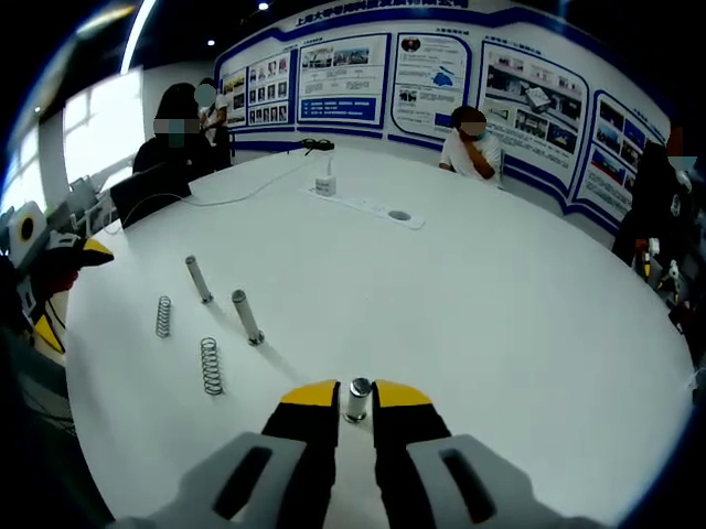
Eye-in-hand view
Hey, which is nearer the camera, the point at [532, 387] or the point at [243, 146]?

The point at [532, 387]

What's the camera depth reading for the point at [449, 174]?

Approximately 771 millimetres

Could you work out the distance between the point at [180, 302] and the point at [325, 233]?

Approximately 229 millimetres

Which has the larger distance to the camera, the point at [325, 233] or the point at [306, 159]?

The point at [306, 159]

How far from the point at [306, 159] is the point at [532, 387]?

Approximately 884 millimetres

